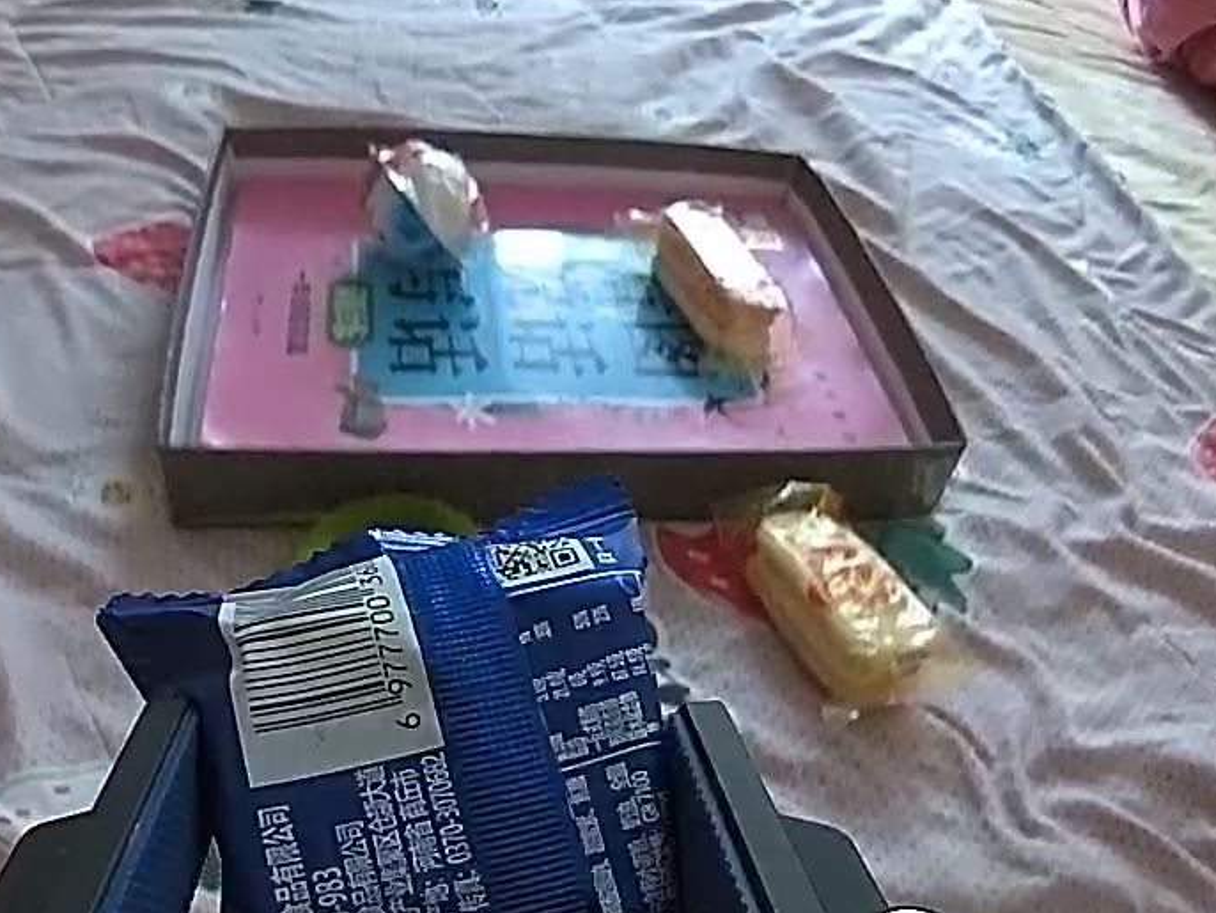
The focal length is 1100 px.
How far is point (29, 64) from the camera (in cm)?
63.2
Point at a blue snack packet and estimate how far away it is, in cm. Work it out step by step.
Pixel: (428, 727)
Endpoints: (220, 862), (665, 763)
Apparent span = sqrt((665 - 220)**2 + (862 - 763)**2) = 456 px
Physical span ~ 5.0 cm
Distance from the camera = focal length * physical span / apparent span = 1100 * 5.0 / 456 = 12.1 cm
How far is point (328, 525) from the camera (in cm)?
36.9
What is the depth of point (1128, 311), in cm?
52.9
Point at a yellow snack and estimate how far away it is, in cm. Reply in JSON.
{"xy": [862, 632], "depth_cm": 32.4}
